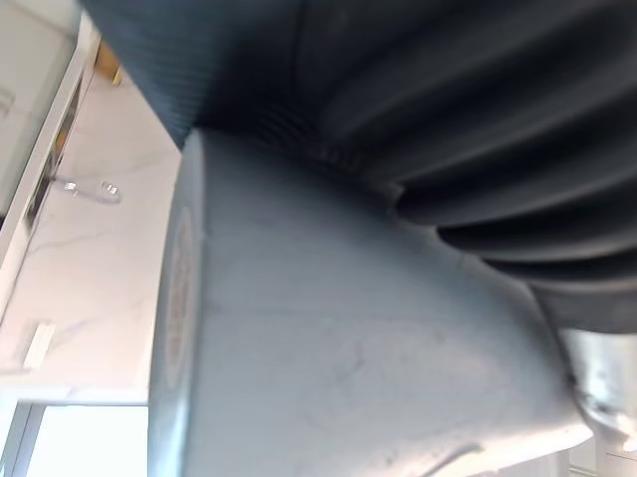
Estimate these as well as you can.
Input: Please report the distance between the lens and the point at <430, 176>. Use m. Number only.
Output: 0.063
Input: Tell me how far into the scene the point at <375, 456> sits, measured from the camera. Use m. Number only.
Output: 0.062
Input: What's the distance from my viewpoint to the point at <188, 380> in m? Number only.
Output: 0.051
